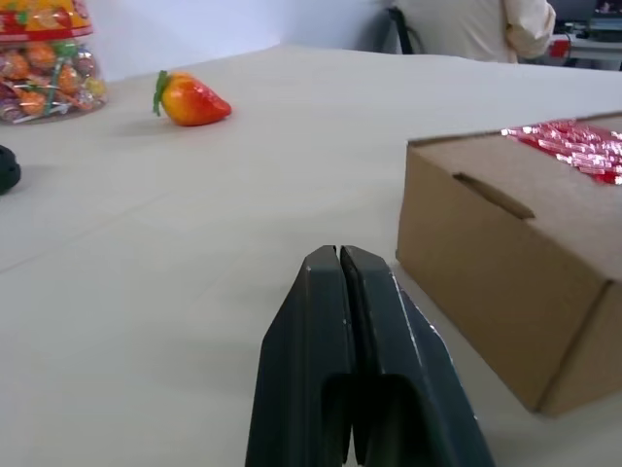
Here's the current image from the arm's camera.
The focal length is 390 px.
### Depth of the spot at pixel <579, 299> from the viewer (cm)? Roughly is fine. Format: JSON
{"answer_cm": 10}

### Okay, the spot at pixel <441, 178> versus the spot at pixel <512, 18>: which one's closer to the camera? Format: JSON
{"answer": "spot at pixel <441, 178>"}

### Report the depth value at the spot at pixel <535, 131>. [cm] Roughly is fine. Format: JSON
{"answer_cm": 19}

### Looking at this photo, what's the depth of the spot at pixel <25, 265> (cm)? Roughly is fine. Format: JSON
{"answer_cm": 21}

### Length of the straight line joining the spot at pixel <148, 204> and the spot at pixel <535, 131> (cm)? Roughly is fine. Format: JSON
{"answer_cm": 24}

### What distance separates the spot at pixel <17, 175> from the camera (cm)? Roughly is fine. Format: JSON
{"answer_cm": 28}

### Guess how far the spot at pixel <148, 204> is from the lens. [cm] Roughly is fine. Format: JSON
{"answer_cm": 26}

